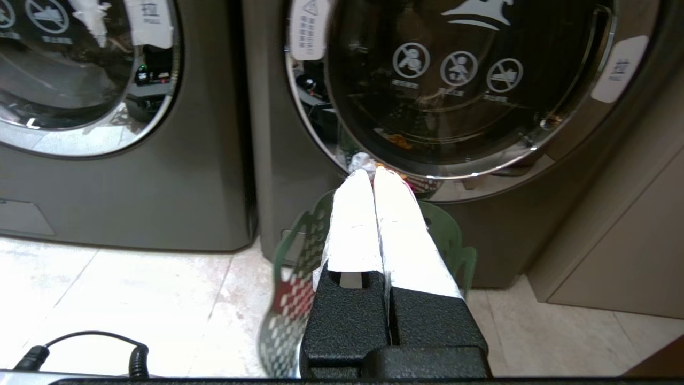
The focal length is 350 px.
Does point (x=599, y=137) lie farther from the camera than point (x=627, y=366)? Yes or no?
No
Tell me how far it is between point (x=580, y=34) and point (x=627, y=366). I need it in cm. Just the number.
75.5
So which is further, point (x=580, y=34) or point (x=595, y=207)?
point (x=595, y=207)
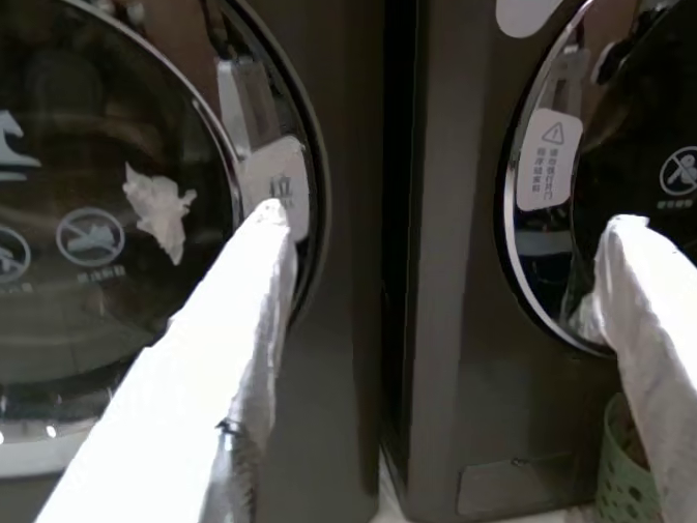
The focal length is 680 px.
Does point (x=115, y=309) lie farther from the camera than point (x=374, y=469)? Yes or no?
No
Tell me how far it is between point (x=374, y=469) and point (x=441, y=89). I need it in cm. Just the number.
52.7
